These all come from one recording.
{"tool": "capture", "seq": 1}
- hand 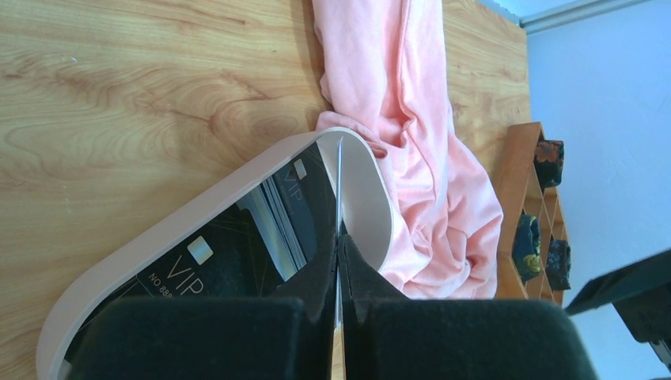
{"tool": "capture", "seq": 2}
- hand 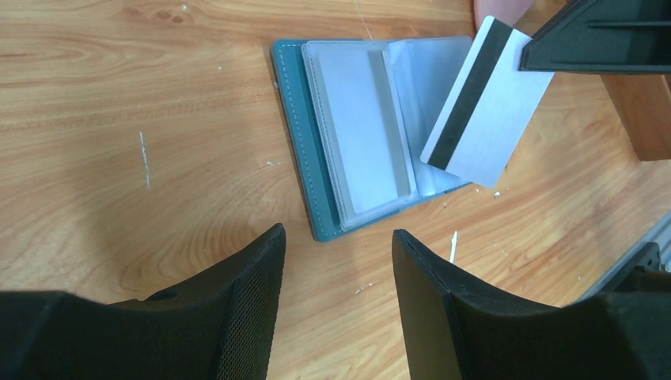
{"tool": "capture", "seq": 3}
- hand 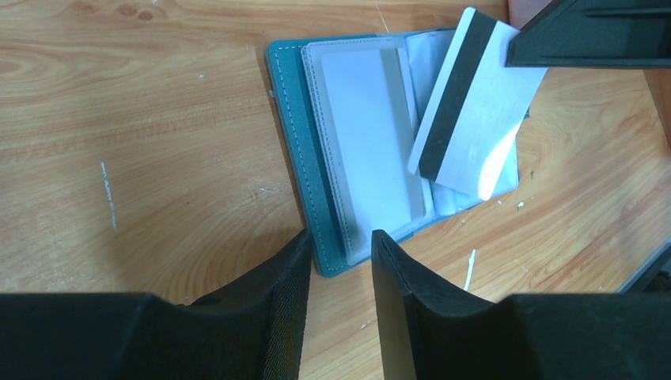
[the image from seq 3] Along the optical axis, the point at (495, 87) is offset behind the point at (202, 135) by 45 mm.
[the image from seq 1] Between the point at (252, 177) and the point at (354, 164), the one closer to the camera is the point at (252, 177).
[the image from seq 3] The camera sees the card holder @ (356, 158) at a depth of 154 mm.
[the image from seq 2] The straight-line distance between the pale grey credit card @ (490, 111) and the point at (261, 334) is 168 mm.
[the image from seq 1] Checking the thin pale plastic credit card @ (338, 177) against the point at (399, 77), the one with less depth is the thin pale plastic credit card @ (338, 177).
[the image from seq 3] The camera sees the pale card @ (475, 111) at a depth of 174 mm.
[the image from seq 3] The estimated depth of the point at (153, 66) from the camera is 118 mm.
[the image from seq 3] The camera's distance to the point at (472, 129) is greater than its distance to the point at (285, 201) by 29 mm.
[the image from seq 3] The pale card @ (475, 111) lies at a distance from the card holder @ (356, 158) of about 70 mm.
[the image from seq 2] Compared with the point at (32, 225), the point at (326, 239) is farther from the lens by 59 mm.
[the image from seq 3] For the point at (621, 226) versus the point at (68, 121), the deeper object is the point at (621, 226).
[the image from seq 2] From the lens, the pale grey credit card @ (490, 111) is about 194 mm away.
